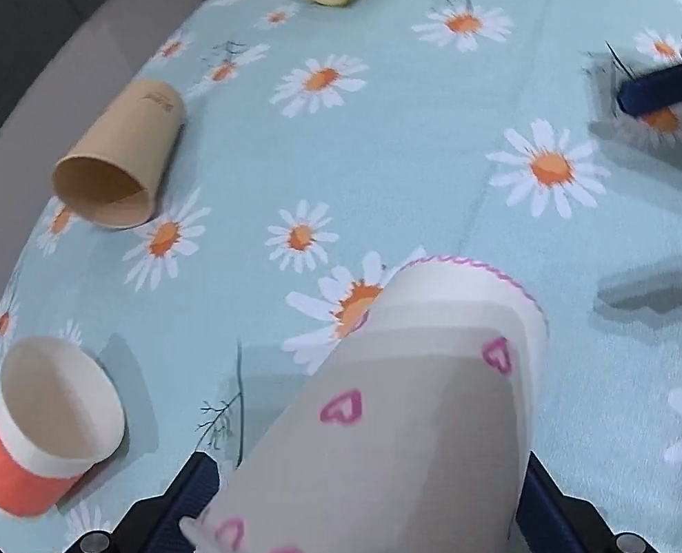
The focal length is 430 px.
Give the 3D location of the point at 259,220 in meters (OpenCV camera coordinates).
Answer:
(-0.040, -0.028, 0.208)

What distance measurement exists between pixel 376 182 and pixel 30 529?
300 millimetres

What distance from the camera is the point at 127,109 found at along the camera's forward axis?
0.221m

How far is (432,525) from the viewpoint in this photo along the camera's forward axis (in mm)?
65

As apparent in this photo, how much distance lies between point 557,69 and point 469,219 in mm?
114

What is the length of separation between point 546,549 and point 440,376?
50mm

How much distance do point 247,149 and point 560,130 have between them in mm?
168

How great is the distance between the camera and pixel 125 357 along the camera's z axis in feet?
0.672

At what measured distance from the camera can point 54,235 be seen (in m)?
0.296

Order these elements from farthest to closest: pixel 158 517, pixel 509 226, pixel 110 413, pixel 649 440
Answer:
pixel 110 413, pixel 509 226, pixel 649 440, pixel 158 517

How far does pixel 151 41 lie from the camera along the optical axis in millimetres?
827

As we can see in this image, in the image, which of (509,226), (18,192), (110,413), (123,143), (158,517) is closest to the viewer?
(158,517)

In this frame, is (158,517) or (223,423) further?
(223,423)

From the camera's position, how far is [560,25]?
0.678 ft

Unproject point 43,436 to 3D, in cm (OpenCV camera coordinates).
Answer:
(-12.9, 6.2, 13.9)

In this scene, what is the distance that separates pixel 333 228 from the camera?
0.190 metres

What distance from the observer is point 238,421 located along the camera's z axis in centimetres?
16.6

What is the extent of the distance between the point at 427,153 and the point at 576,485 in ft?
0.501

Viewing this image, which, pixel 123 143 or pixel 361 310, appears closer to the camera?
pixel 361 310

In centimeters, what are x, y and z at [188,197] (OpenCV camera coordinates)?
(-8.9, -4.8, 23.8)

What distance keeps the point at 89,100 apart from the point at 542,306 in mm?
961

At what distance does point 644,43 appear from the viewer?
18.2cm

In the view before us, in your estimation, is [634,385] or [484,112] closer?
[634,385]
